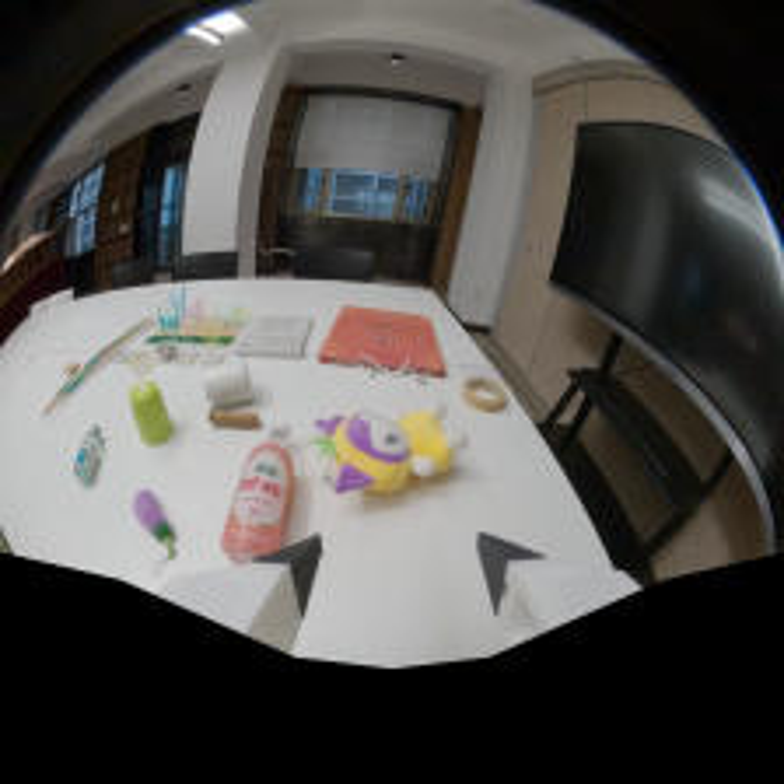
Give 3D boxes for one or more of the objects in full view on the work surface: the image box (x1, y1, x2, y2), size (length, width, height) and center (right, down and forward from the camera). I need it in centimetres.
pink bottle: [220, 430, 294, 564]; [20.2, 6.3, 6.7]; [-15.0, 12.4, 34.0] cm
yellow purple plush toy: [315, 402, 469, 494]; [19.2, 12.7, 9.0]; [-0.3, 8.4, 41.8] cm

